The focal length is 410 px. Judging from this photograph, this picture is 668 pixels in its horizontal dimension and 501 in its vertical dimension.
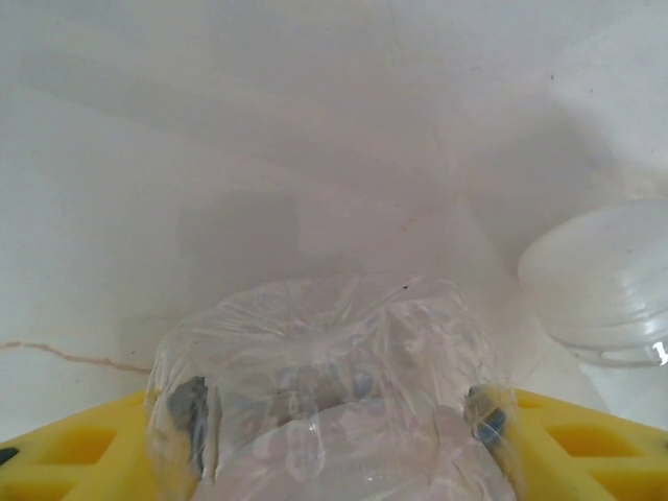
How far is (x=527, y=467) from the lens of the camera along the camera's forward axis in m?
0.063

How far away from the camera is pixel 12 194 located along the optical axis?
0.301ft

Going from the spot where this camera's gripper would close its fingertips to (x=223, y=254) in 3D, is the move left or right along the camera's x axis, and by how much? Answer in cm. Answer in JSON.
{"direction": "left", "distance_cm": 2.9}

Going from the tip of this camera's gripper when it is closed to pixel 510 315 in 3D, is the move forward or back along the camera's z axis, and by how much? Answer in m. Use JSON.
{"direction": "forward", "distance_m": 0.027}

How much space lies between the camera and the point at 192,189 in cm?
10.0

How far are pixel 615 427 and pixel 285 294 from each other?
0.230ft

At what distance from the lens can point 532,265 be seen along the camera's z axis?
0.103 meters

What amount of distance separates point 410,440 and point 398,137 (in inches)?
3.00

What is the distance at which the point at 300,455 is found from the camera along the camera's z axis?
64mm

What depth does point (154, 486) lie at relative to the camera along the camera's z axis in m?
0.067

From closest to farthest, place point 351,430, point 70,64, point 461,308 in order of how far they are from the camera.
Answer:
point 351,430 → point 70,64 → point 461,308

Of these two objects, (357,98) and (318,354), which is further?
(357,98)

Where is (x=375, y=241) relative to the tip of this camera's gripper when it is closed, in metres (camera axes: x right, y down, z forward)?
(0.009, -0.037, 0.017)

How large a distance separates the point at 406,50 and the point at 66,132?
8.7 cm

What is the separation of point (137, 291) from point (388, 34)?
92 millimetres

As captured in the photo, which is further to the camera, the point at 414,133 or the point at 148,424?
the point at 414,133

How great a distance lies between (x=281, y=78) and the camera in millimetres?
104

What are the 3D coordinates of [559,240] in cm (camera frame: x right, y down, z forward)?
(5.9, -0.2, 10.6)

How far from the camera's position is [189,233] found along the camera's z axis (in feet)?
0.329

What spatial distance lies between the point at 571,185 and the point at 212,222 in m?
0.105

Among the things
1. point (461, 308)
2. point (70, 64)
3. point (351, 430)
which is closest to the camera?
point (351, 430)

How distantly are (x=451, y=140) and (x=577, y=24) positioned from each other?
0.180 ft

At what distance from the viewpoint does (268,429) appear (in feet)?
0.223

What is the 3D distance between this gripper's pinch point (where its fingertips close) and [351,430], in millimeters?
28

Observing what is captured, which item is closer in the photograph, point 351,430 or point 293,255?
point 351,430

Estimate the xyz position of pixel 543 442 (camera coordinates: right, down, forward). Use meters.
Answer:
(0.033, 0.030, 0.063)

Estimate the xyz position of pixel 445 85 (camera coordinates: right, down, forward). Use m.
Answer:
(0.031, -0.046, 0.113)
